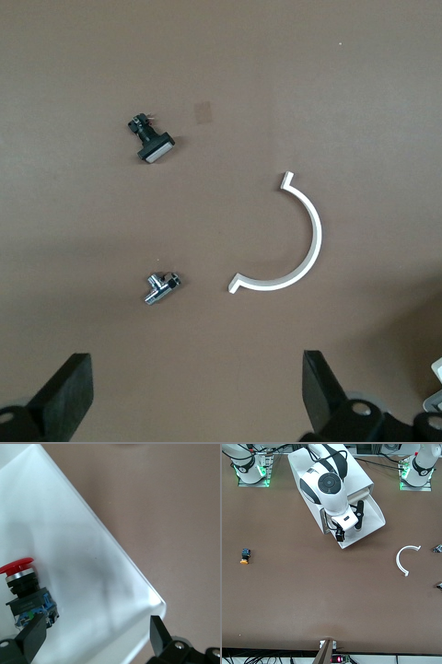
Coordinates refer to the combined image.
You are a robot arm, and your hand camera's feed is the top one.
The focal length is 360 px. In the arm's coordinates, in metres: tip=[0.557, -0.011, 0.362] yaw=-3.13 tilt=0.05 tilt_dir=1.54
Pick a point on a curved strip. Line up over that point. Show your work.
Curved strip: at (318, 237)
Going straight down, the gripper lands at: (215, 232)
Gap right in the image ≈ 0.148 m
Gap up in the image ≈ -0.008 m
Image right, in the arm's axes = (cos(yaw), sin(yaw)) = (cos(-3.13), sin(-3.13)) = (-1.000, -0.012)
Image up, in the arm's axes = (-sin(yaw), cos(yaw)) = (0.012, -1.000)
Move = gap right × image right + gap up × image up = 0.148 × (-1.000, -0.012) + (-0.008) × (0.012, -1.000) = (-0.148, 0.006) m
New position = tip + move = (0.557, -0.011) + (-0.148, 0.006) = (0.409, -0.005) m
Distance to move = √((-0.148)² + 0.006²) = 0.148 m
Already lined up (within 0.02 m)? 0.148 ≥ 0.02, so no
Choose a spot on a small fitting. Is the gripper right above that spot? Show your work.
Small fitting: at (161, 286)
Going straight down, the gripper lands at: (215, 232)
Gap right in the image ≈ -0.081 m
Gap up in the image ≈ -0.076 m
Image right, in the arm's axes = (cos(yaw), sin(yaw)) = (cos(-3.13), sin(-3.13)) = (-1.000, -0.012)
Image up, in the arm's axes = (-sin(yaw), cos(yaw)) = (0.012, -1.000)
Move = gap right × image right + gap up × image up = -0.081 × (-1.000, -0.012) + (-0.076) × (0.012, -1.000) = (0.080, 0.077) m
New position = tip + move = (0.557, -0.011) + (0.080, 0.077) = (0.637, 0.066) m
Distance to move = √(0.080² + 0.077²) = 0.111 m
Lined up (within 0.02 m)? 0.111 ≥ 0.02, so no
